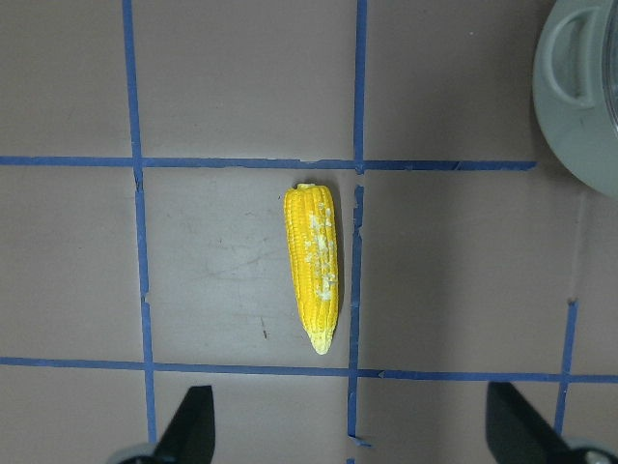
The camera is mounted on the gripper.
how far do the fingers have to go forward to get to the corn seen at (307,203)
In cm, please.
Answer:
30.1 cm
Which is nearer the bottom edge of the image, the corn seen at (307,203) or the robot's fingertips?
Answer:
the robot's fingertips
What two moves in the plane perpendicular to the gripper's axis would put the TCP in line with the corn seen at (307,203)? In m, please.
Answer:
0.017 m left, 0.057 m up
